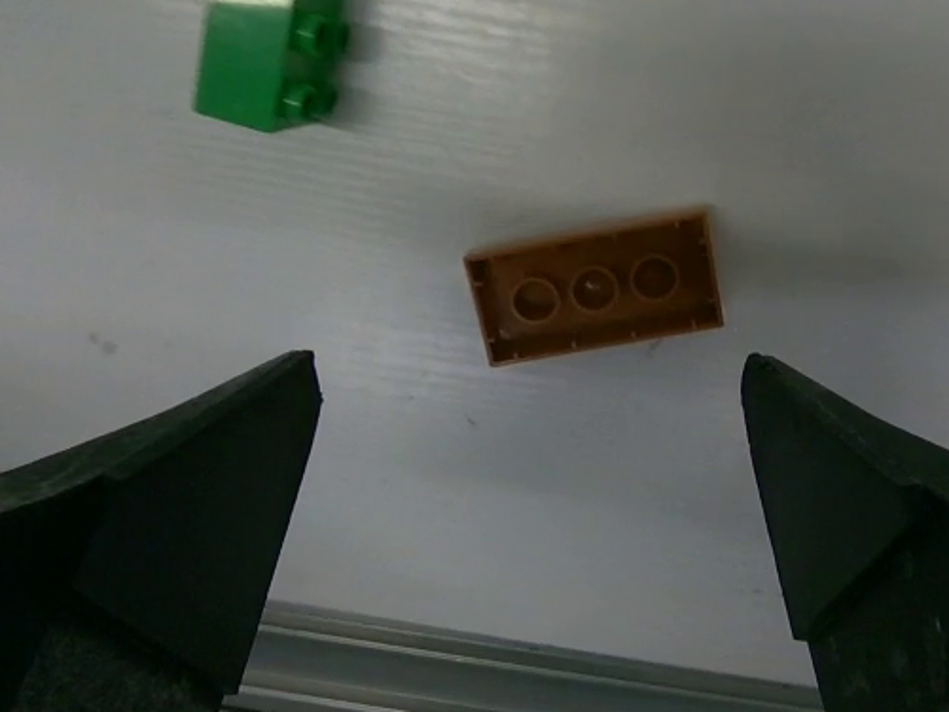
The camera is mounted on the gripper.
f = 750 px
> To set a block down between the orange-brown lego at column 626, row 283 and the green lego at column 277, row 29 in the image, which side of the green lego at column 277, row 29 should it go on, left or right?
right
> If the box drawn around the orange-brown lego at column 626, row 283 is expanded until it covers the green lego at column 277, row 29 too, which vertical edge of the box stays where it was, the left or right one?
right
